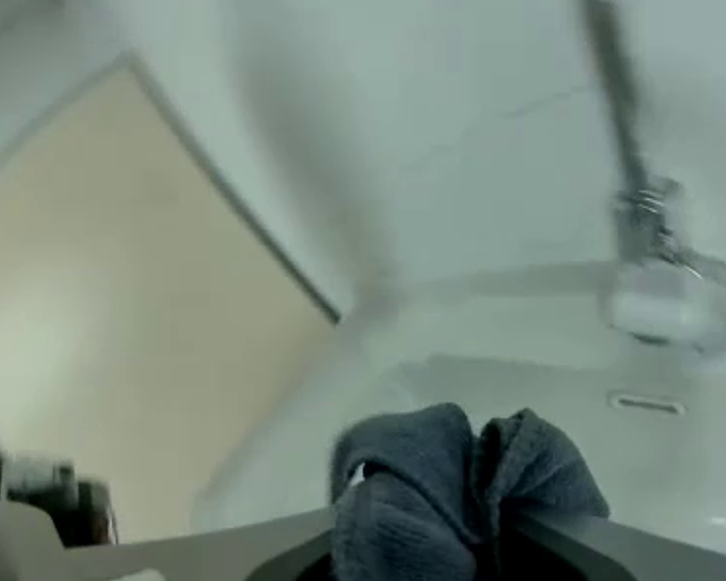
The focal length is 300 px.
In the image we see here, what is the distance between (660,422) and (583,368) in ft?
0.252

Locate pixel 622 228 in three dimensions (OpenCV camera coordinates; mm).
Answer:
(210, -63, 189)

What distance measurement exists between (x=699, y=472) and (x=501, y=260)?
0.286 meters

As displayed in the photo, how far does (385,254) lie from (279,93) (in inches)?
11.57

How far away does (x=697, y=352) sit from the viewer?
4.64 inches

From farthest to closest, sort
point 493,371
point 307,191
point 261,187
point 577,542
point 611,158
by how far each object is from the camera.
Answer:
point 261,187, point 307,191, point 493,371, point 611,158, point 577,542

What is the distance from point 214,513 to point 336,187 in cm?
53.1

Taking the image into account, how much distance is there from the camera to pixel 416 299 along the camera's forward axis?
45.3 cm

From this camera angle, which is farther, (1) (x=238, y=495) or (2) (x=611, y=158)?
(1) (x=238, y=495)

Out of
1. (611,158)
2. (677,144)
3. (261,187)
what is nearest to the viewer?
(677,144)

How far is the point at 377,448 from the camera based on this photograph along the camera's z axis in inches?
3.32

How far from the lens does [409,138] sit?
1.038 feet

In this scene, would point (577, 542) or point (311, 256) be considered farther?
point (311, 256)

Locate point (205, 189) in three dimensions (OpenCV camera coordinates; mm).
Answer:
(-433, -278, 817)

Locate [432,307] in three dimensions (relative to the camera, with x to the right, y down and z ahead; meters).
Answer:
(0.098, 0.022, 0.418)

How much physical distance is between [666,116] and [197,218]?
3.035 feet

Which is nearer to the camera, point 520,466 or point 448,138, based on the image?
point 520,466

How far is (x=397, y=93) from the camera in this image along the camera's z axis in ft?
0.948

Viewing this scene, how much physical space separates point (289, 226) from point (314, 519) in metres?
0.688

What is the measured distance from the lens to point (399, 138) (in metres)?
0.326

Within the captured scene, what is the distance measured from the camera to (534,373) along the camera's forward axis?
226mm

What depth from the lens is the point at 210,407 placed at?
28.83 inches

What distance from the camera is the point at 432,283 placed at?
42.0 cm
